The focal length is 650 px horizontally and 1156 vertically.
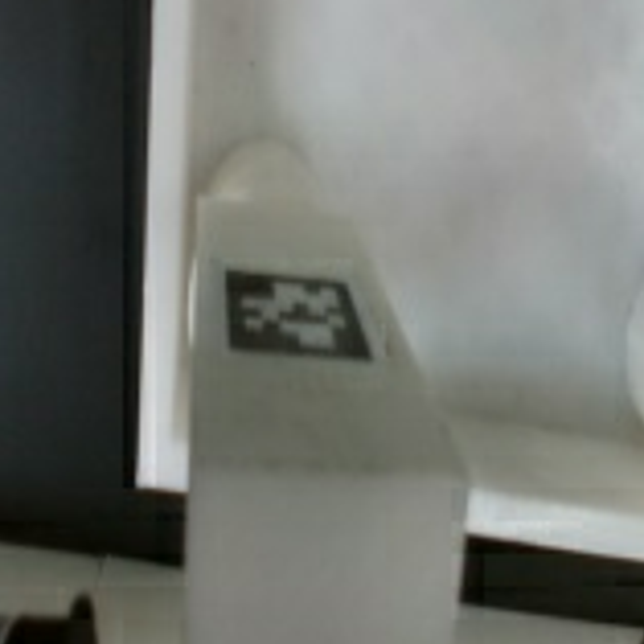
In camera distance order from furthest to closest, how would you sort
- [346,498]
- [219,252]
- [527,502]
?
1. [527,502]
2. [219,252]
3. [346,498]

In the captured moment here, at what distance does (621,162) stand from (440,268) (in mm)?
49

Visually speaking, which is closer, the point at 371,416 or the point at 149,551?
the point at 371,416

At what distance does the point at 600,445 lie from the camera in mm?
182

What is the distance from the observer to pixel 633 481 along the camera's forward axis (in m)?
0.175

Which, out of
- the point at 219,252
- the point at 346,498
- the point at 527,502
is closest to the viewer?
the point at 346,498

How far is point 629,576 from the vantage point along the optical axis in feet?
0.635

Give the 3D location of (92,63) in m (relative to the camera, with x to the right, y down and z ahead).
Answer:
(-0.054, -0.034, 0.152)

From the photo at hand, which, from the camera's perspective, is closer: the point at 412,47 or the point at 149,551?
the point at 412,47

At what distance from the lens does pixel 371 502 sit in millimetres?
69

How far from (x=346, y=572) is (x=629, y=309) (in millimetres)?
133

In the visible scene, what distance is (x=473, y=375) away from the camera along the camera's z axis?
0.174 metres

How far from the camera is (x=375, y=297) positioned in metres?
0.105

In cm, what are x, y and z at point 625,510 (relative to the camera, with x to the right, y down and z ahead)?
(7.8, 2.7, 16.6)

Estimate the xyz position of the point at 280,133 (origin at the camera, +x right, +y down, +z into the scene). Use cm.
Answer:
(-1.0, -2.6, 15.6)

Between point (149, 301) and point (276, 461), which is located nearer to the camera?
point (276, 461)

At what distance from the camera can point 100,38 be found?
0.151 meters

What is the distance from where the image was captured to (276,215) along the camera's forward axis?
0.131 m

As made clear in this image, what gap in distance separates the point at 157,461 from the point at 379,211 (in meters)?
0.063

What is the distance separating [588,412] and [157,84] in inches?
4.91

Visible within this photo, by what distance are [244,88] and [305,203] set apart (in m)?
0.023

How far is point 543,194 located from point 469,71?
2.8 cm

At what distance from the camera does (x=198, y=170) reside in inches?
6.13
